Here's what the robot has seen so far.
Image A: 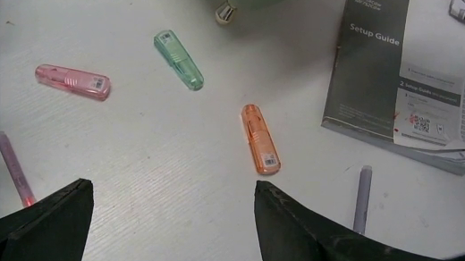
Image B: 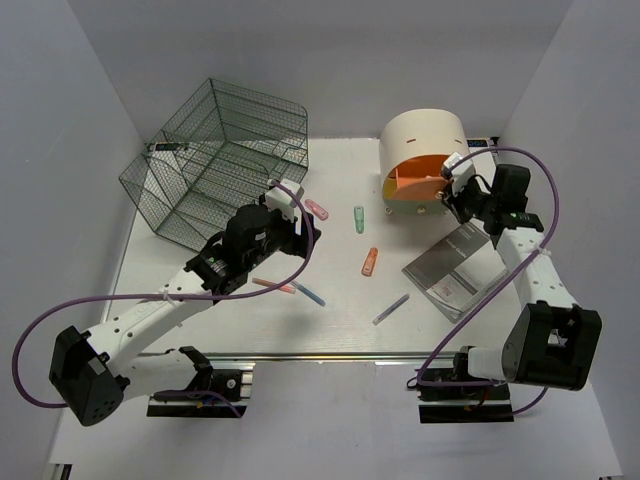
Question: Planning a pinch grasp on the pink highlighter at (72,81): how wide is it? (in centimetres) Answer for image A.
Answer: approx. 2.8 centimeters

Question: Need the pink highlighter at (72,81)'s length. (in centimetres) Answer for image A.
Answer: approx. 8.8 centimeters

